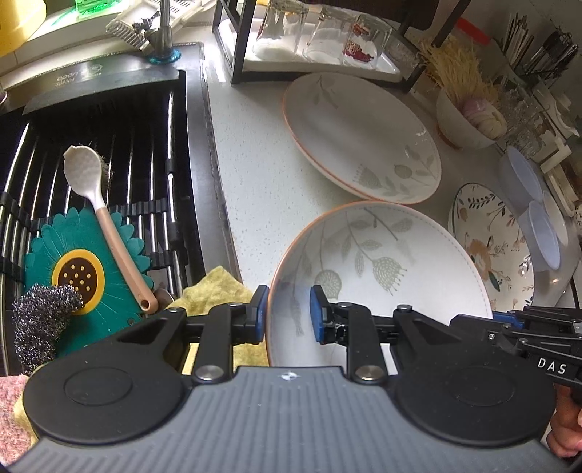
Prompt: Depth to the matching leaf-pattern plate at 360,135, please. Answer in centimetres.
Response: 29.2 cm.

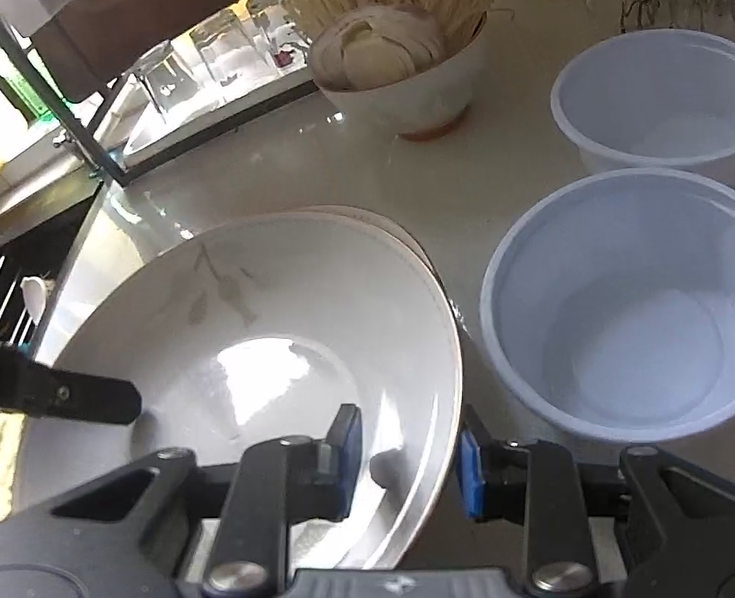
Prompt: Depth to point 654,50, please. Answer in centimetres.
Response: 25.4 cm.

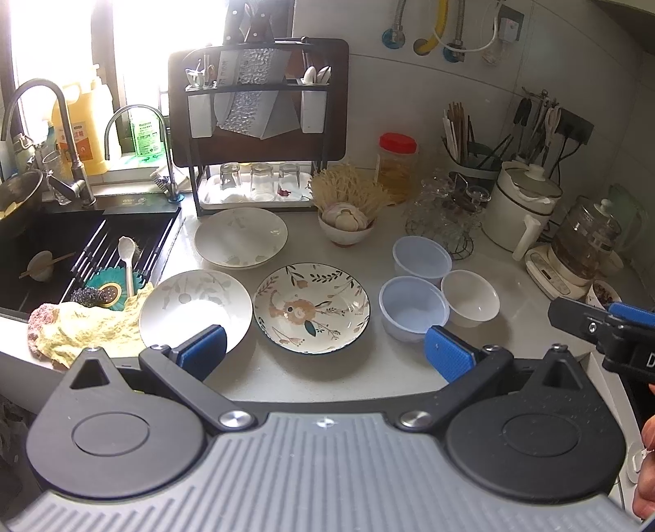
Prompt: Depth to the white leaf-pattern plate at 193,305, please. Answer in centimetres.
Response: 47.6 cm.

